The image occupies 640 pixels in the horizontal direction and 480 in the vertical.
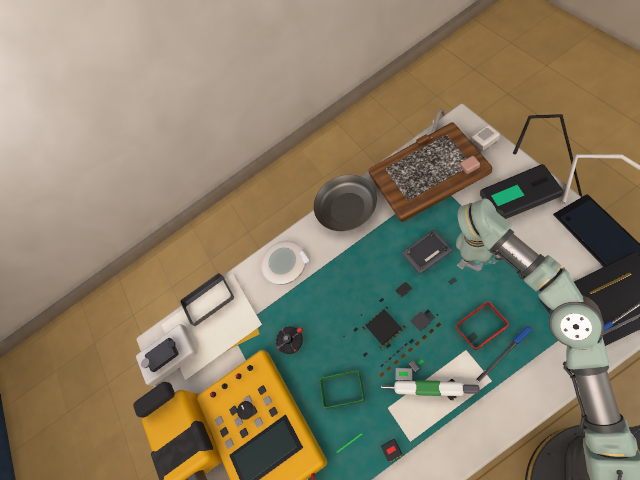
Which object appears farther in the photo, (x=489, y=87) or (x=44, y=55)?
(x=489, y=87)

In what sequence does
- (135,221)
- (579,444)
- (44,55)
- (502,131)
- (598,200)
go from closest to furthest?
(579,444), (44,55), (598,200), (502,131), (135,221)

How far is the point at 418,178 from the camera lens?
1.716 m

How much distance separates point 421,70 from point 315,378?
7.516 ft

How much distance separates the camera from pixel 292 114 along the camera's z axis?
2859 millimetres

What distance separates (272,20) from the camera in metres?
2.318

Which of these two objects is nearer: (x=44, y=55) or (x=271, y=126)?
(x=44, y=55)

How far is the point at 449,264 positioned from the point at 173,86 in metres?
1.662

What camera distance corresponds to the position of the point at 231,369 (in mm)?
1658

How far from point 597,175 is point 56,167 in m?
2.824

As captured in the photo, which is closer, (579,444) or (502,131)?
(579,444)

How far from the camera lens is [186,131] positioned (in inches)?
99.31

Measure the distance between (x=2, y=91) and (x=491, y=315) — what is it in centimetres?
216.4

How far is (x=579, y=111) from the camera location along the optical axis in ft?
8.319

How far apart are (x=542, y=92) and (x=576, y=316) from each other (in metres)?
2.238

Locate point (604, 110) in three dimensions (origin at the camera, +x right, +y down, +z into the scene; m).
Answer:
(1.606, -0.731, 2.495)

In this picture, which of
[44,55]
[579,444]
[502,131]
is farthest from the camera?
[502,131]

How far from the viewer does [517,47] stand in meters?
2.850

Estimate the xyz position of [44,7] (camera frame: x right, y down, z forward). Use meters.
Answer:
(-1.096, -0.925, 1.758)

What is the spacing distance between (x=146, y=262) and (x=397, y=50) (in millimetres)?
2195

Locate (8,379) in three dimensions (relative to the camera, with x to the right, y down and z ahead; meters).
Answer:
(-2.020, 0.905, 2.866)

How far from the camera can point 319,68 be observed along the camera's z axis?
8.888 feet

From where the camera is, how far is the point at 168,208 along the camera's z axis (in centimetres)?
286.7
